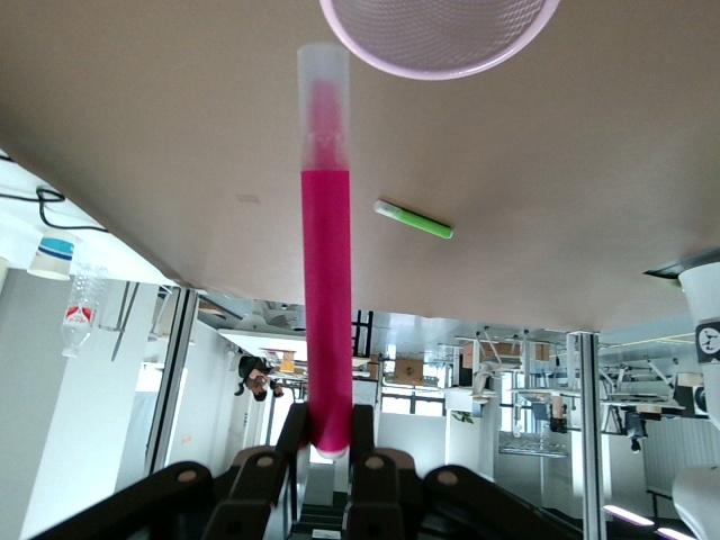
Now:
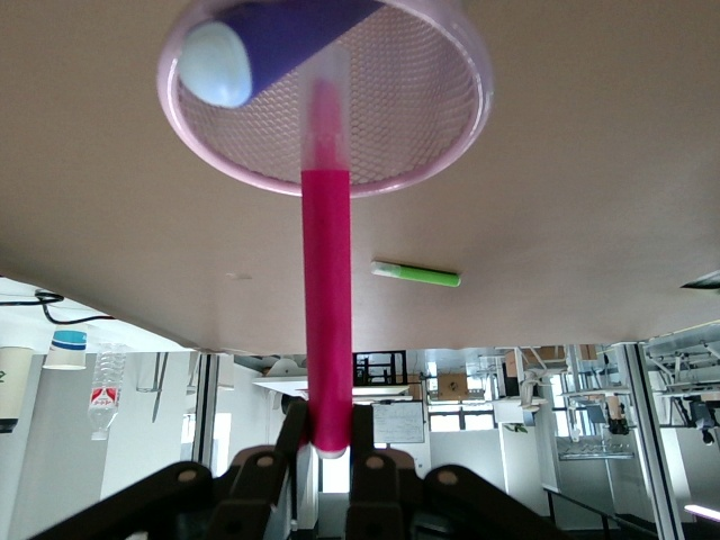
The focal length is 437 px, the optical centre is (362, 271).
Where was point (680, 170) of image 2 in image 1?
[666, 142]
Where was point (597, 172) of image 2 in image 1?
[597, 132]
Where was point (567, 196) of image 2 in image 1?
[567, 154]
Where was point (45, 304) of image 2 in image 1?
[43, 203]
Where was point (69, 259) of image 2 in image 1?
[87, 151]
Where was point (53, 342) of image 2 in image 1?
[40, 248]
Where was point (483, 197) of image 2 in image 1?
[494, 143]
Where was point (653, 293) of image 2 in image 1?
[618, 277]
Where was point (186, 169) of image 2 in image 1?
[236, 65]
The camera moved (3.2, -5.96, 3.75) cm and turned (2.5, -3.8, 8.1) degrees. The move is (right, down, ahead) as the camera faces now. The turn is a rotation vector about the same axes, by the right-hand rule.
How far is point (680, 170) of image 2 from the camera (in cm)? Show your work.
Match in image 1: (666, 142)
Lens distortion: small
Without the rotation = (666, 142) rotated by (-2.5, 3.8, -8.1) degrees = (685, 112)
Shift in y = 112 - 170 = -58 px
Pixels from centre = 112 - 271 = -159 px
Depth = (focal length * move down - pixels from centre * move ahead) / shift = (437 * (-5.96) - (-159) * 3.75) / (-58) = (-2604.52 - (-596.25)) / (-58) = -2008.27 / (-58) = 34.6 cm
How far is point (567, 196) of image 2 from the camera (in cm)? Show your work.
Match in image 1: (567, 154)
Lens distortion: small
Without the rotation = (567, 154) rotated by (-2.5, 3.8, -8.1) degrees = (583, 140)
Shift in y = 140 - 196 = -56 px
Pixels from centre = 140 - 271 = -131 px
Depth = (focal length * move down - pixels from centre * move ahead) / shift = (437 * (-5.96) - (-131) * 3.75) / (-56) = (-2604.52 - (-491.25)) / (-56) = -2113.27 / (-56) = 37.7 cm
